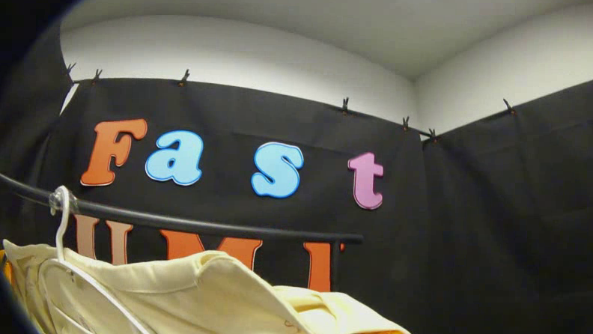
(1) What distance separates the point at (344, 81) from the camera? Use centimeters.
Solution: 215
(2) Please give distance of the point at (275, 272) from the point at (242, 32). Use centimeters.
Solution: 206
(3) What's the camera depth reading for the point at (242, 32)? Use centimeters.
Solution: 176
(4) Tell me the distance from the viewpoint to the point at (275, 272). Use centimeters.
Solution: 86
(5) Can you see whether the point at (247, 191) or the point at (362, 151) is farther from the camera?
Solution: point at (362, 151)
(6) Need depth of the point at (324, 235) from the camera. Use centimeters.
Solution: 37
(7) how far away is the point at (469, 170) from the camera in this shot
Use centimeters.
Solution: 106
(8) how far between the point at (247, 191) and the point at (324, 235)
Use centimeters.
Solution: 62
